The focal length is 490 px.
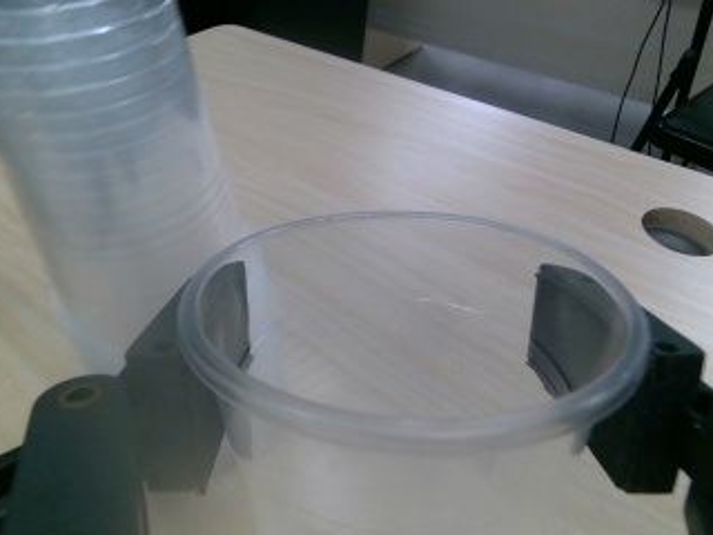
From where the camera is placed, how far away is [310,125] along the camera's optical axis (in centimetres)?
42.4

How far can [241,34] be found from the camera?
1.891 ft

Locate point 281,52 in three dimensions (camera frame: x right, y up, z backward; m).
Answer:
(-0.083, 0.240, -0.537)

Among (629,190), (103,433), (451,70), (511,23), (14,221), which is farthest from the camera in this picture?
(451,70)

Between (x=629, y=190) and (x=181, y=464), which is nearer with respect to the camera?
(x=181, y=464)

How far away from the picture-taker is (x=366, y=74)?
498 millimetres

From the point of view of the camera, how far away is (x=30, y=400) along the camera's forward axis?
23.3 cm

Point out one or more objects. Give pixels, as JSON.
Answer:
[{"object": "single clear cup", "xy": [402, 420]}]

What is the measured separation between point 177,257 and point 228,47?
49.1 centimetres

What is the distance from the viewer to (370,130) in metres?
0.418

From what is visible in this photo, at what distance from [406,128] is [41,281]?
0.299m

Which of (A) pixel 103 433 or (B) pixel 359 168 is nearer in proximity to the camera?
(A) pixel 103 433

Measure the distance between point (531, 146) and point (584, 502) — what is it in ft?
0.942

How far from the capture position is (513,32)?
1.491 metres

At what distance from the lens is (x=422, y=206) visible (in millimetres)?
343

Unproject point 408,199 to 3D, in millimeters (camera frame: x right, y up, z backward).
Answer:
(37, 49, -349)

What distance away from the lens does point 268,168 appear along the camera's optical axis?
1.234ft

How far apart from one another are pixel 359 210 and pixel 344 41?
1098 millimetres
